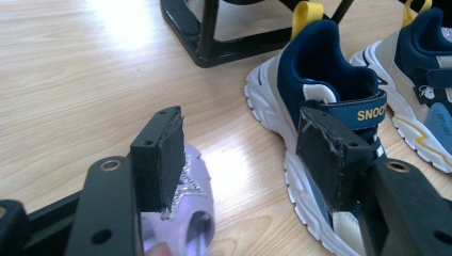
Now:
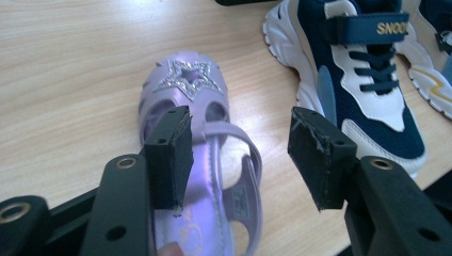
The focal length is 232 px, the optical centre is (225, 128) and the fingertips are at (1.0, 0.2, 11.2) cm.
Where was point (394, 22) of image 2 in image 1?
[374, 108]
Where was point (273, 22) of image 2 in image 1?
[254, 87]
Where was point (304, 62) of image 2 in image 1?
[287, 130]
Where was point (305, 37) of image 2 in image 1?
[286, 109]
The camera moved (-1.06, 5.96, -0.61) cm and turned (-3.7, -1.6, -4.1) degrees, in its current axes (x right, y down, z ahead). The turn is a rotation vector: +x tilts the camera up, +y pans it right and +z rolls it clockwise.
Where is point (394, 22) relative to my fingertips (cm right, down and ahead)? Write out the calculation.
Match in image 1: (374, 108)
Lens distortion: small
Corrected for the turn = (374, 108) rotated by (3.7, 1.6, 4.1) degrees = (386, 104)
Parallax in y = 104 − 22 = 82 px
Pixels from centre = 104 − 128 = -24 px
Depth = (focal length × move down − pixels from centre × move ahead) ÷ parallax = (232 × 5.96 − (-24) × (-0.61)) ÷ 82 = (1382.72 − 14.64) ÷ 82 = 1368.08 ÷ 82 = 16.7 cm
Right of the camera ≈ 12.3 cm
Down from the camera ≈ -7.7 cm
From the fingertips = (right, down, depth) − fingertips = (12.3, -7.7, 16.7) − (1.0, 0.2, 11.2) = (11.3, -7.9, 5.5) cm
If I closed now, would that point be between the fingertips? no
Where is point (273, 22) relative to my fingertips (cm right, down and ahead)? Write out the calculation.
Match in image 1: (254, 87)
Lens distortion: small
Corrected for the turn = (254, 87) rotated by (3.7, 1.6, 4.1) degrees = (264, 74)
Parallax in y = 74 − 22 = 52 px
Pixels from centre = 74 − 128 = -54 px
Depth = (focal length × move down − pixels from centre × move ahead) ÷ parallax = (232 × 5.96 − (-54) × (-0.61)) ÷ 52 = (1382.72 − 32.94) ÷ 52 = 1349.78 ÷ 52 = 26.0 cm
Right of the camera = (x − centre x) × depth ÷ focal length = (273 − 225) × 26.0 ÷ 232 = 5.4 cm
Down from the camera = (y − centre y) × depth ÷ focal length = (22 − 128) × 26.0 ÷ 232 = -11.9 cm
From the fingertips = (right, down, depth) − fingertips = (5.4, -11.9, 26.0) − (1.0, 0.2, 11.2) = (4.4, -12.1, 14.8) cm
If I closed now, would that point be between the fingertips? no
